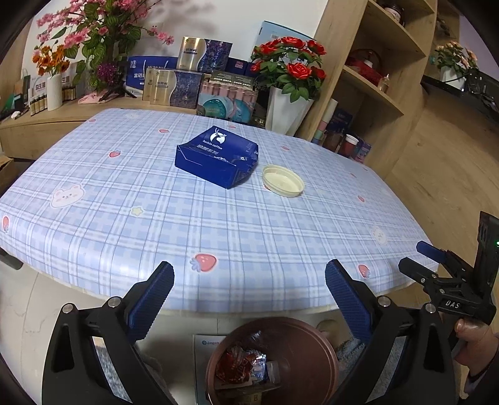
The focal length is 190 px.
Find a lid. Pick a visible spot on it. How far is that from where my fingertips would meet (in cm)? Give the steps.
Where the fingertips would meet: pixel (247, 257), depth ≈ 13.1 cm
Lid: pixel (279, 179), depth ≈ 39.7 cm
Forward = object depth − fingertip depth = 39.7 − 13.1 = 26.6 cm
Right of the fingertips ≈ 6.7 cm
Down from the fingertips ≈ -9.3 cm
Straight-line distance = √(forward² + right² + down²) = √(26.6² + 6.7² + (-9.3)²) = 29.0 cm
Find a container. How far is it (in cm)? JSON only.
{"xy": [305, 357], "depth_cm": 33.4}
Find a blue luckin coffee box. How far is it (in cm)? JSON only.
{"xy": [229, 166], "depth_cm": 30.4}
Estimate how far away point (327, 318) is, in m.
0.66
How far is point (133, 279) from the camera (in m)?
0.17
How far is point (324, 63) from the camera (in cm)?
57.6
